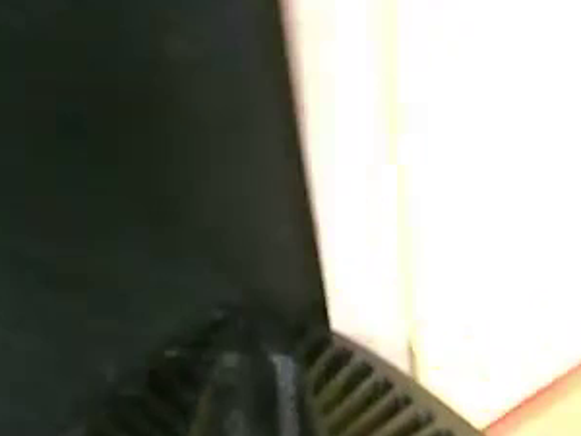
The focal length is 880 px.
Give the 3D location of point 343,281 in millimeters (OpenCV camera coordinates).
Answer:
(7, 9, 118)

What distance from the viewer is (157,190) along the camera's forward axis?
0.11 metres

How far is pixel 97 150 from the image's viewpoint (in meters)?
0.10

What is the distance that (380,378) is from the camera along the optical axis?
0.364ft

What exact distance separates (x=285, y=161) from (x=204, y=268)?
20 millimetres

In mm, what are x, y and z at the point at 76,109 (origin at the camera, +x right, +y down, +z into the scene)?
(-25, -13, 102)

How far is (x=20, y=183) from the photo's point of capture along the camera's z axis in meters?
0.11

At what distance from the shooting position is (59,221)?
11.1 centimetres

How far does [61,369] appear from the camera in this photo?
0.422 feet

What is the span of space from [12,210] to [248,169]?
0.099 ft

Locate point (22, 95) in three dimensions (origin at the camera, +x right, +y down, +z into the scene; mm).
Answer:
(-31, -14, 102)

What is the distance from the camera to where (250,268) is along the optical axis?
0.12 meters

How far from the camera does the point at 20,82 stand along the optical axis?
10.1 centimetres

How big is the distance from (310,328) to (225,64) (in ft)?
0.13

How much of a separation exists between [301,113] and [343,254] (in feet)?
0.07

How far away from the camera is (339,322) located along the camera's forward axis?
121 millimetres
